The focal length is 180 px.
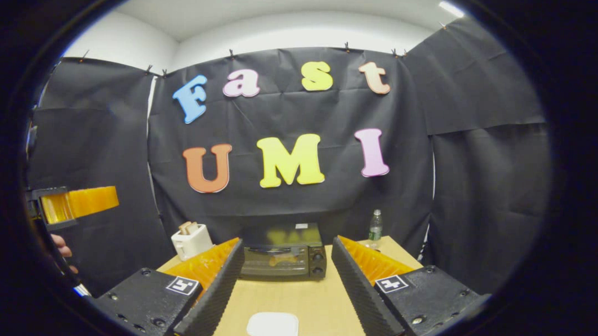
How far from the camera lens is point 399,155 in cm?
100.8

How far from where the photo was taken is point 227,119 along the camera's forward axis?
988 mm

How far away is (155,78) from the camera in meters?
0.855

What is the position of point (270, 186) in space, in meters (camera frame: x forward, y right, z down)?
(1.001, -0.158, 0.122)

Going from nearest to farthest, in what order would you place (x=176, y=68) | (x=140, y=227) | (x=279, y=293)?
(x=279, y=293)
(x=140, y=227)
(x=176, y=68)

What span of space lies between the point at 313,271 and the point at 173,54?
1863 mm

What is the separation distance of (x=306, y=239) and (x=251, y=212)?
19.65 inches

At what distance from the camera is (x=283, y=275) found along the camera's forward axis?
56.4cm

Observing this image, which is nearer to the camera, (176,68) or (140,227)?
(140,227)

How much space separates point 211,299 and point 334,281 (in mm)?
659

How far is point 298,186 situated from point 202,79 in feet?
3.394

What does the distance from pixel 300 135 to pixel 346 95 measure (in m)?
0.428

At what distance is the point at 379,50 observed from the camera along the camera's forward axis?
109.2cm

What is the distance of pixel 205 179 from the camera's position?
96.1 centimetres

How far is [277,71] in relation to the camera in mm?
1001

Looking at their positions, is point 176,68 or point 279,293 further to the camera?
point 176,68

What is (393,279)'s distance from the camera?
0.222 ft

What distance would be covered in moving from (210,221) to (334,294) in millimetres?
834

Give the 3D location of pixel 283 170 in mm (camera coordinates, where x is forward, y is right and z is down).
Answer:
(1004, -85, 18)

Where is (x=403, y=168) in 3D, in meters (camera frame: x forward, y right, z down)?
(0.999, 0.663, -0.003)

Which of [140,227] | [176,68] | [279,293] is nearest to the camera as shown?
[279,293]

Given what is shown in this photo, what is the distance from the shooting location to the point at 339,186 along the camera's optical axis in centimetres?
99.4

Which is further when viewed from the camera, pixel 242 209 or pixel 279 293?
pixel 242 209
